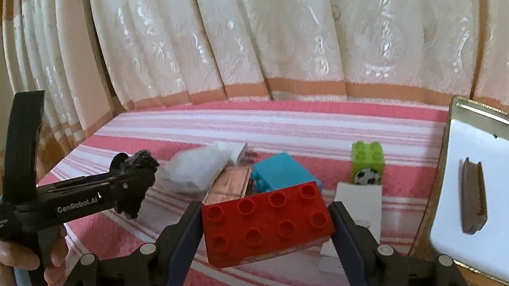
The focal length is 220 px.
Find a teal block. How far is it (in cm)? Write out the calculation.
Pixel: (284, 175)
Opposite edges: (251, 173), (309, 171)
Size in the image = √((309 − 251)² + (173 − 171)²) = 58 px
Actual size ≈ 5.6 cm
Distance = focal length × actual size / size in the image = 220 × 5.6 / 58 = 21.2 cm
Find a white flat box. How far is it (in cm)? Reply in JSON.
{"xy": [358, 208], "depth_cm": 15.9}
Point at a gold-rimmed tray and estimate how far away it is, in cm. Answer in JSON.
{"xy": [455, 128], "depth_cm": 24.2}
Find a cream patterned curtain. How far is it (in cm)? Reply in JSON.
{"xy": [280, 5], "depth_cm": 32.7}
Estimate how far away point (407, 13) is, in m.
0.257
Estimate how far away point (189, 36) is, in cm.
38.8
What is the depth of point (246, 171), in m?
0.235
